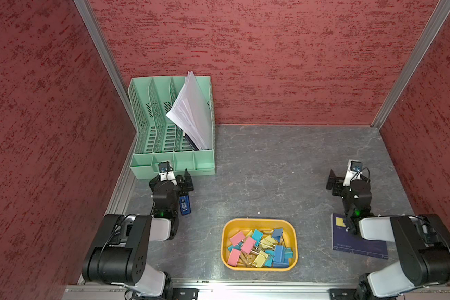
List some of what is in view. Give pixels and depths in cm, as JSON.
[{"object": "teal binder clip", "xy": [256, 237], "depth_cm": 84.2}, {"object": "pale yellow binder clip", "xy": [267, 242], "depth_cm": 84.7}, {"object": "yellow binder clip", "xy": [260, 260], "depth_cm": 80.4}, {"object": "yellow plastic storage box", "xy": [290, 226], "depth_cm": 84.7}, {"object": "green file organizer", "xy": [159, 140], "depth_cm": 111.1}, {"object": "white paper stack", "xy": [191, 110], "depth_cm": 95.6}]
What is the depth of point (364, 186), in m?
0.73
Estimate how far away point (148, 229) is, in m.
0.51
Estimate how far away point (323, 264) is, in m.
0.83
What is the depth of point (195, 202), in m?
0.97
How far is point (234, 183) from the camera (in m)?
1.03
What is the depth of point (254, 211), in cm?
95.5
